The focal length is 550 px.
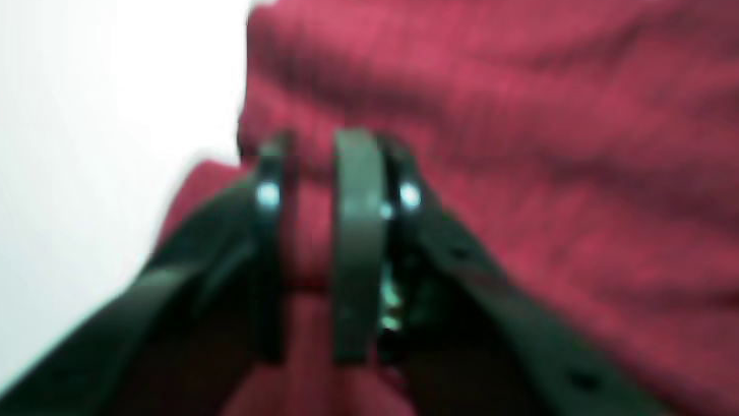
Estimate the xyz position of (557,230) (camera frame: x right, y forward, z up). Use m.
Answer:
(0.055, 0.170, -0.007)

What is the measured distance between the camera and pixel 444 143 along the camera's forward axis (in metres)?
0.179

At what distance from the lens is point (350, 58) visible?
0.607ft

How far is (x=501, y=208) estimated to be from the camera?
6.82 inches

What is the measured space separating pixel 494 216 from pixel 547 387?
0.370ft

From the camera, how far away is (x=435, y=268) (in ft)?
0.284

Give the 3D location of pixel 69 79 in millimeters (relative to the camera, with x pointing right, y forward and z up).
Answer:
(-110, 193, 47)

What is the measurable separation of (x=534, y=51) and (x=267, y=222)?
0.127 meters

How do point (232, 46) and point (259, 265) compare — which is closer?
point (259, 265)

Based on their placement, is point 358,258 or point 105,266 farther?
point 105,266

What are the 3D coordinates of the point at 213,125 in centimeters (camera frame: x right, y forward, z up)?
(-5.3, 18.5, 2.8)

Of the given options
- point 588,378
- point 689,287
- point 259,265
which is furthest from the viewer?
point 689,287

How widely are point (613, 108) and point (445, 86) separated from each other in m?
0.052

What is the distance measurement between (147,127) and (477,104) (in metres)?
0.112

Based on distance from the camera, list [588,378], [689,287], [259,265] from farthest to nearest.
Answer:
1. [689,287]
2. [259,265]
3. [588,378]

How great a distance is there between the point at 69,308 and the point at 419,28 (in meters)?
0.148

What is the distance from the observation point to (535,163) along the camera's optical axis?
0.176 m

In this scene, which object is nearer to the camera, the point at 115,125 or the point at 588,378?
the point at 588,378

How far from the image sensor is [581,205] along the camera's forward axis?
0.171m

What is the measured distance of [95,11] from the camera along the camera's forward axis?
0.659ft

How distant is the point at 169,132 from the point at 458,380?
14.1 cm

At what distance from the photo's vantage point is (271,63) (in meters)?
0.187

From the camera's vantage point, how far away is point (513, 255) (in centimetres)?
16.9
